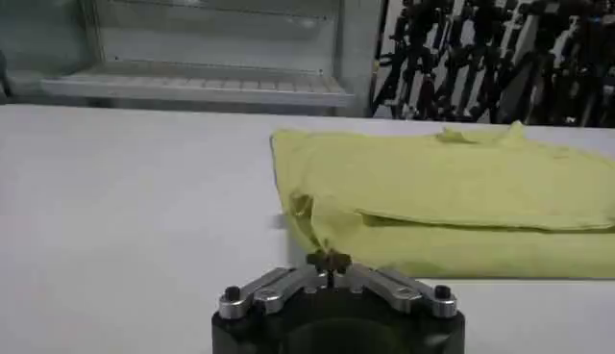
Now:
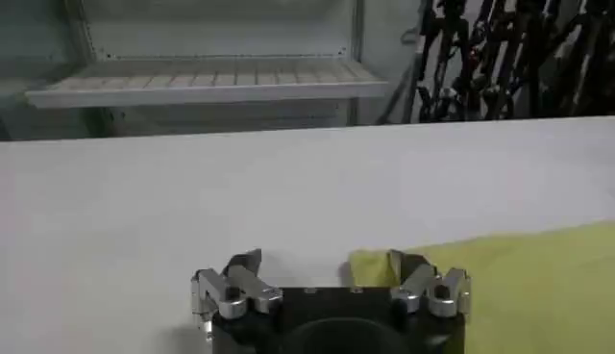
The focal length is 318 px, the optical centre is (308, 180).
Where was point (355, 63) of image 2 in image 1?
[332, 80]
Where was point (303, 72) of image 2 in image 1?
[284, 83]
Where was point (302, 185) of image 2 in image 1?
[243, 144]
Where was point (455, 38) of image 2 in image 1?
[419, 63]
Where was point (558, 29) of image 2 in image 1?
[513, 63]
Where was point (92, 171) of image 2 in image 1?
[92, 126]
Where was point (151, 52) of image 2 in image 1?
[154, 58]
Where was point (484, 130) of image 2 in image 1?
[402, 125]
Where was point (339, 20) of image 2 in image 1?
[322, 42]
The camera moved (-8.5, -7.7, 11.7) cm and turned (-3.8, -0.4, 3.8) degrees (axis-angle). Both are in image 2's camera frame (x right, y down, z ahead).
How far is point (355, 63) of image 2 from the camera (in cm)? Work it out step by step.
In image 1: (332, 80)
Lens distortion: small
Corrected for the turn = (332, 80) rotated by (3.8, 0.4, -3.8) degrees = (327, 55)
Parallax in x = 327 − 355 = -28 px
Pixels from centre = 327 − 308 = 19 px
Depth = (focal length × move right − pixels from centre × move ahead) ÷ parallax = (318 × (-8.5) − 19 × 11.7) ÷ (-28) = (-2703 − 222.3) ÷ (-28) = -2925.3 ÷ (-28) = 104.5 cm
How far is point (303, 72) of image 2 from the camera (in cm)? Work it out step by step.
In image 1: (284, 83)
Lens distortion: small
Corrected for the turn = (284, 83) rotated by (3.8, 0.4, -3.8) degrees = (278, 61)
Parallax in x = 278 − 303 = -25 px
Pixels from centre = 278 − 308 = -30 px
Depth = (focal length × move right − pixels from centre × move ahead) ÷ parallax = (318 × (-8.5) − (-30) × 11.7) ÷ (-25) = (-2703 − (-351)) ÷ (-25) = -2352 ÷ (-25) = 94.1 cm
